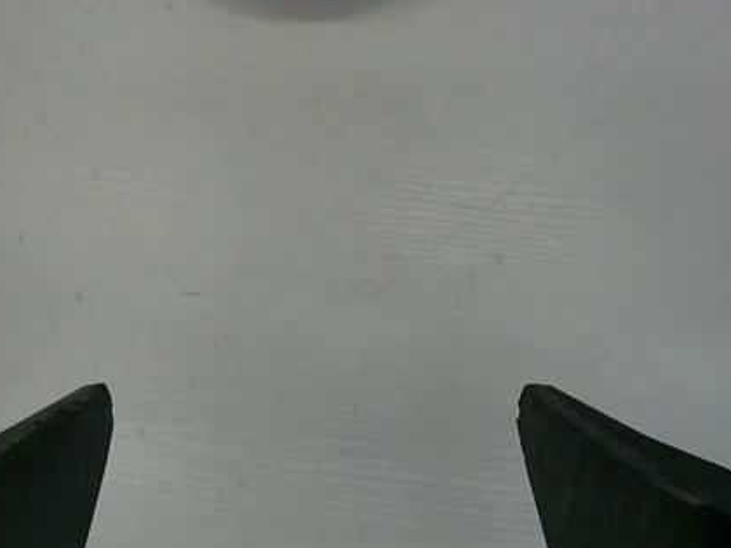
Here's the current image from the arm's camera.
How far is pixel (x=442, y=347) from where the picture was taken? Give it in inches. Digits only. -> 12.9
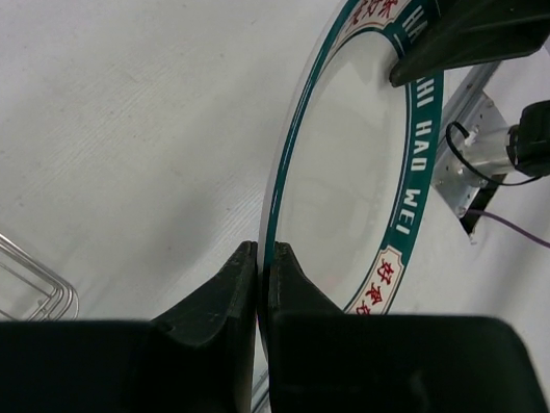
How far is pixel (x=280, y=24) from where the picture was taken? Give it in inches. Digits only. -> 19.2
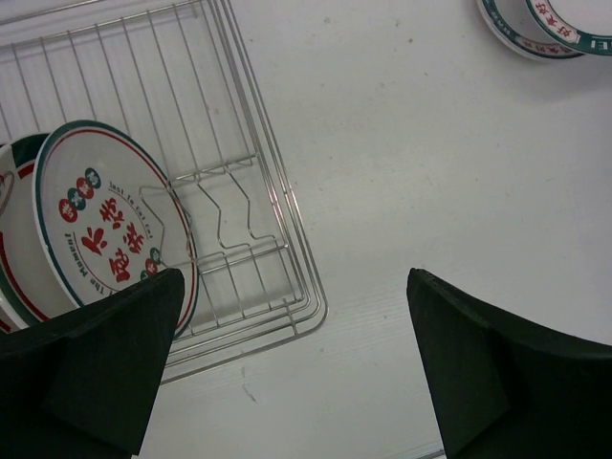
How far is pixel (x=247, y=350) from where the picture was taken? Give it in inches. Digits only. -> 16.9
